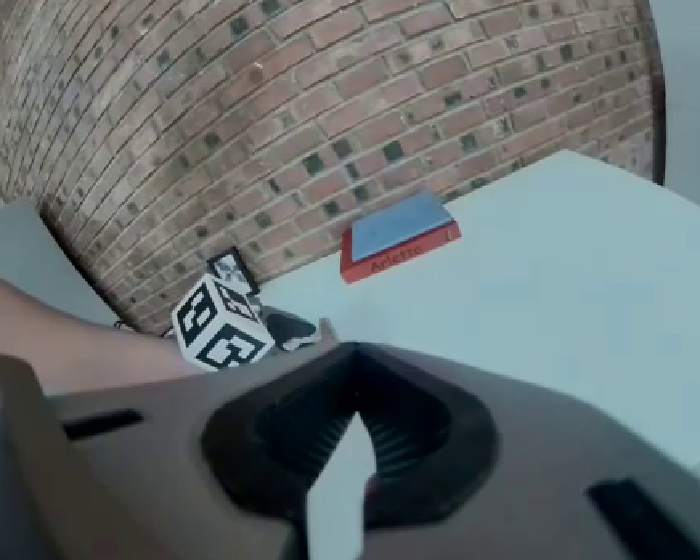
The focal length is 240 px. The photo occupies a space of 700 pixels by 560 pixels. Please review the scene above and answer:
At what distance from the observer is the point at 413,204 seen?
514 mm

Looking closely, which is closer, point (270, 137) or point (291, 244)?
point (270, 137)

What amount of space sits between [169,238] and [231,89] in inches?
18.42

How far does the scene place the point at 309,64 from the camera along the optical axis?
36.5 cm

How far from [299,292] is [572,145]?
83.2 cm

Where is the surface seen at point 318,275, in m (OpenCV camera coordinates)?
(-0.077, -0.011, 0.603)

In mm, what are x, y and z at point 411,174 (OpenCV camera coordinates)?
(145, -244, 517)

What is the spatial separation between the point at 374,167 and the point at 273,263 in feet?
1.27

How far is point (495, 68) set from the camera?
0.35 m

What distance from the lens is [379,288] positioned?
460 mm

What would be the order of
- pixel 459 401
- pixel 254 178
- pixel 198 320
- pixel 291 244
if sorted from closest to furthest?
pixel 459 401
pixel 198 320
pixel 254 178
pixel 291 244

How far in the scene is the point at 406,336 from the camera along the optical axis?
35.9cm

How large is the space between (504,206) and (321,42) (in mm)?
505

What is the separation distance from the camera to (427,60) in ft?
1.16

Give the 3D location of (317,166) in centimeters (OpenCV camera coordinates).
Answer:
(-7.8, -25.6, 50.7)

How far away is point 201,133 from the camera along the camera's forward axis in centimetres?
45.0

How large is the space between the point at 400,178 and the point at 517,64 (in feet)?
1.30

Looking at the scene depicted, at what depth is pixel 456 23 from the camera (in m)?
0.29

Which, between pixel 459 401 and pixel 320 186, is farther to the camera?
pixel 320 186

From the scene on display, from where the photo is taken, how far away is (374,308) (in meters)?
0.43

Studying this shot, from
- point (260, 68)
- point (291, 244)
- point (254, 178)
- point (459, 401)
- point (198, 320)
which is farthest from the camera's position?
point (291, 244)

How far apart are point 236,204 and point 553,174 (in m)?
0.76

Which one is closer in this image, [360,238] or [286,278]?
[360,238]
